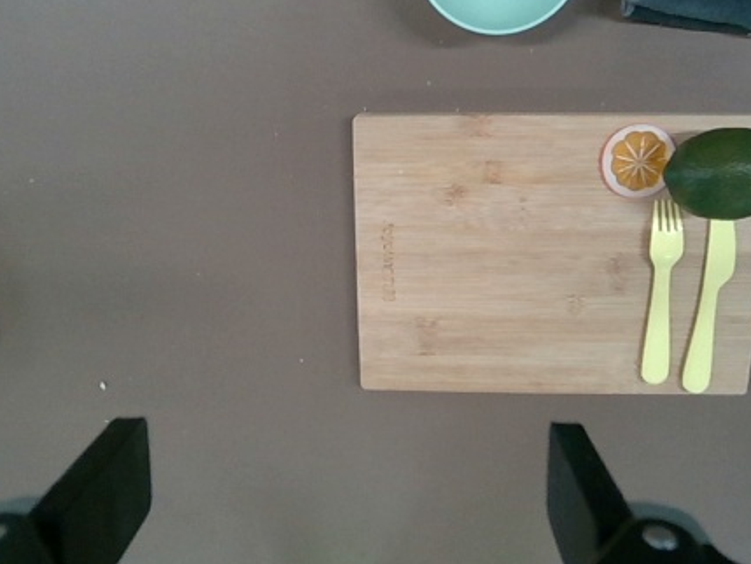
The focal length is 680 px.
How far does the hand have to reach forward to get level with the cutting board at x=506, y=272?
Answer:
Close to 38.9 centimeters.
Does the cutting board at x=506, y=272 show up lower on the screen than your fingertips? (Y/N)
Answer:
N.
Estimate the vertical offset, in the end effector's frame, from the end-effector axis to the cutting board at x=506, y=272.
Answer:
Shift 5.1 centimeters down.
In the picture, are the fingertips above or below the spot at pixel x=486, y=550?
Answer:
In the picture, the fingertips are above the spot at pixel x=486, y=550.
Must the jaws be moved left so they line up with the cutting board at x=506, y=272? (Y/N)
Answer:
N.
